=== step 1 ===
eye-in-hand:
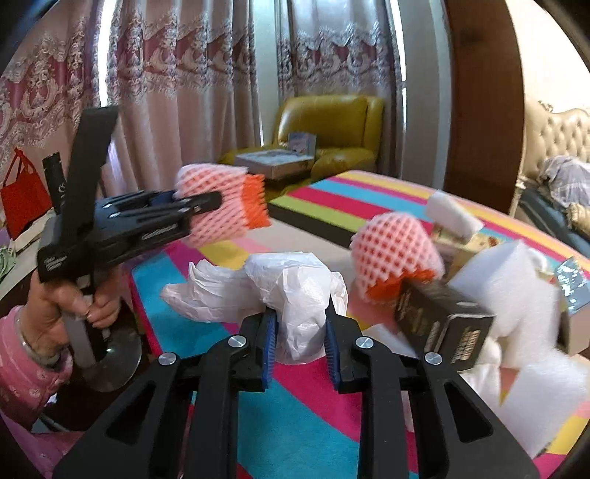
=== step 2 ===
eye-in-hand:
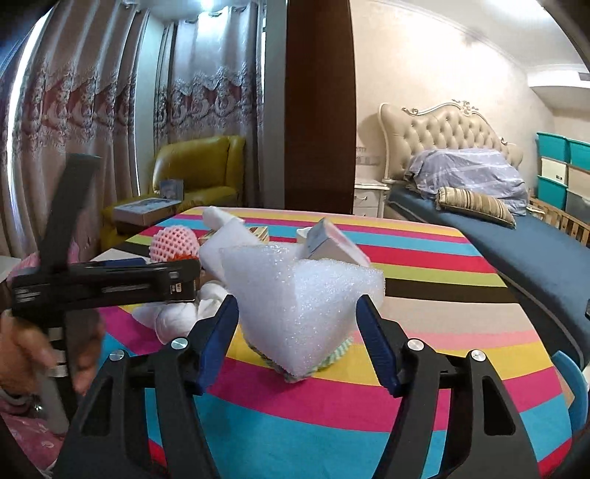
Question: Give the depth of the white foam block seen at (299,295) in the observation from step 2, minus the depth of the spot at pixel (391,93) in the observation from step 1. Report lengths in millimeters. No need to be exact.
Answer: -1204

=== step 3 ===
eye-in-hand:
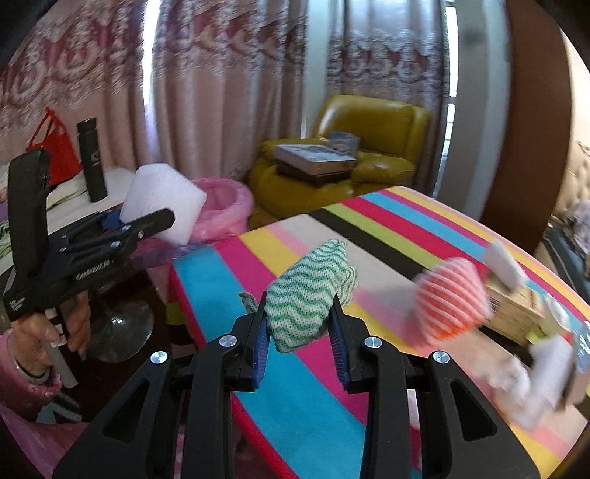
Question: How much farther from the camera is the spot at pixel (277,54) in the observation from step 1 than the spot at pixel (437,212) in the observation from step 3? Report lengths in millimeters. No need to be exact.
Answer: 1047

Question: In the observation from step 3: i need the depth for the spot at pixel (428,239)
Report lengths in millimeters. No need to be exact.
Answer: 354

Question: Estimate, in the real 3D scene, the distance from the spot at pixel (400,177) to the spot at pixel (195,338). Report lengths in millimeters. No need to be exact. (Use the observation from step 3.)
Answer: 1125

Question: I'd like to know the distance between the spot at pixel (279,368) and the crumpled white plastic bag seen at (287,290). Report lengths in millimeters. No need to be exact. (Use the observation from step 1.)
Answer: 97

